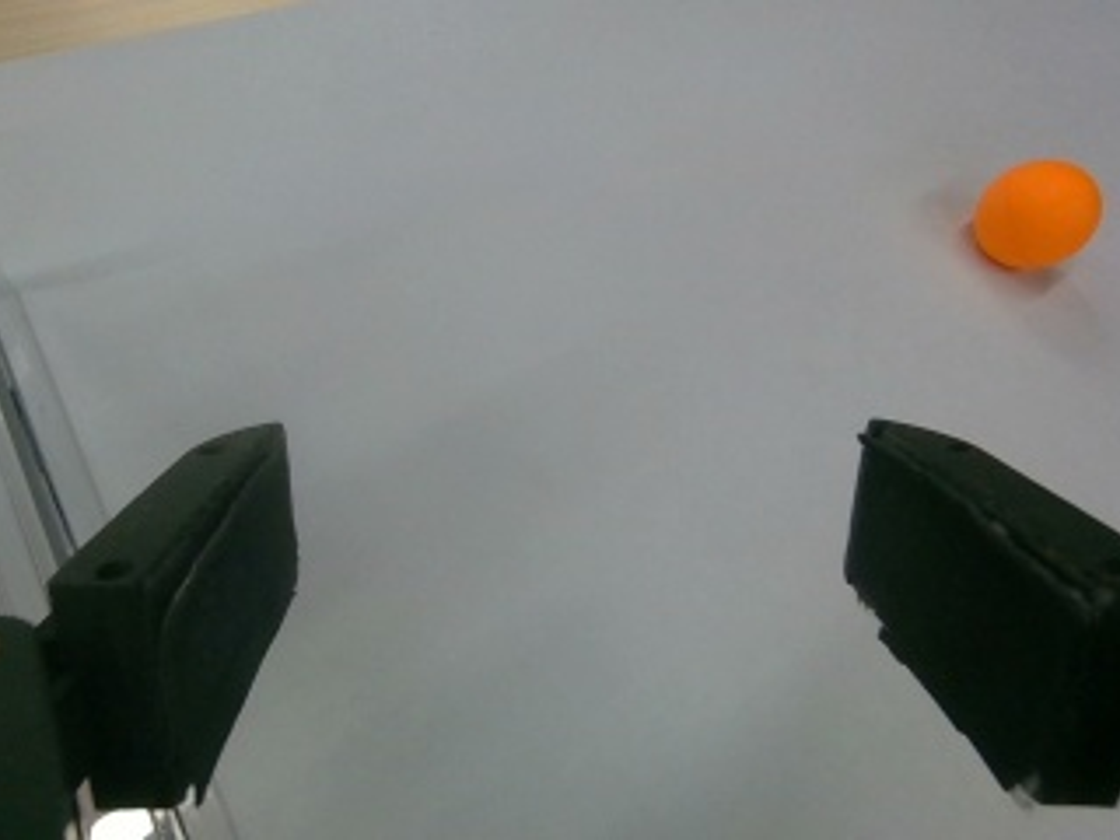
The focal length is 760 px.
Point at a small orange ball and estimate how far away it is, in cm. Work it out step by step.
Pixel: (1034, 222)
Edge pixels: (1037, 162), (1037, 267)
Apparent size = 267 - 162 = 105 px
True size ≈ 3.8 cm
Distance = focal length × true size / apparent size = 760 × 3.8 / 105 = 27.5 cm
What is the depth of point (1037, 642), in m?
0.067
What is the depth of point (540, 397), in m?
0.234
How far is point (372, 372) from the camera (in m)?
0.229
